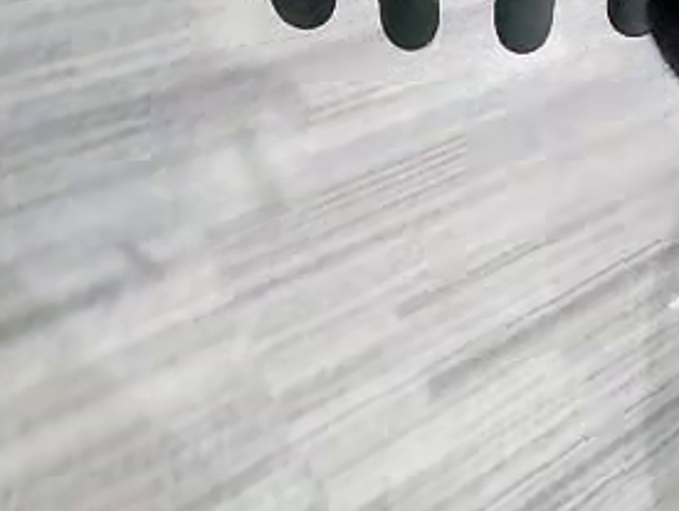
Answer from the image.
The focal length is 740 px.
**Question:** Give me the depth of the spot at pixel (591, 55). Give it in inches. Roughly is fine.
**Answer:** 27 inches

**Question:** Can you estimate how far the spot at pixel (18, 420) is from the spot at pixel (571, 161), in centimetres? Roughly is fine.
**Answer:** 48 centimetres

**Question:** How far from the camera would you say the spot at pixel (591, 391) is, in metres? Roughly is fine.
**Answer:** 0.65 metres

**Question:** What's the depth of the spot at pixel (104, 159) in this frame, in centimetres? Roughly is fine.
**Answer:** 57 centimetres

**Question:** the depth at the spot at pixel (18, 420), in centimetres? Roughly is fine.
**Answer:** 55 centimetres

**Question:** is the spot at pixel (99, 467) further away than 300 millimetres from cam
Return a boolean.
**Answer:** true

